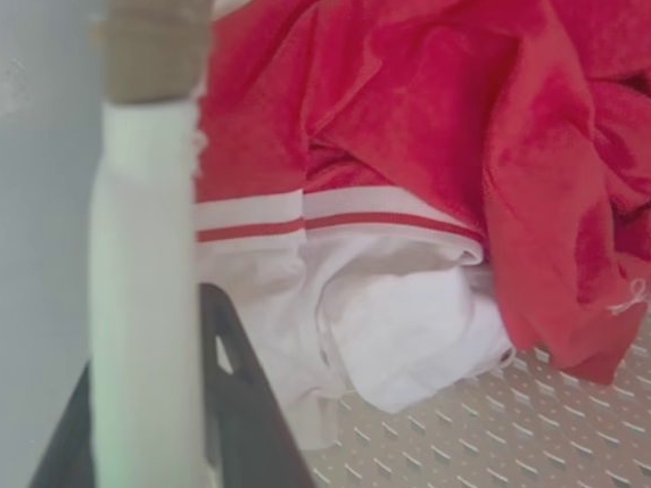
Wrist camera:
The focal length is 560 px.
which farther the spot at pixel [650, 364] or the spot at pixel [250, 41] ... spot at pixel [650, 364]
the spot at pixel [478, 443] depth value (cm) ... 24.8
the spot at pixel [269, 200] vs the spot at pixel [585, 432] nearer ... spot at pixel [269, 200]
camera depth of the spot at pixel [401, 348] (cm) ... 20.7
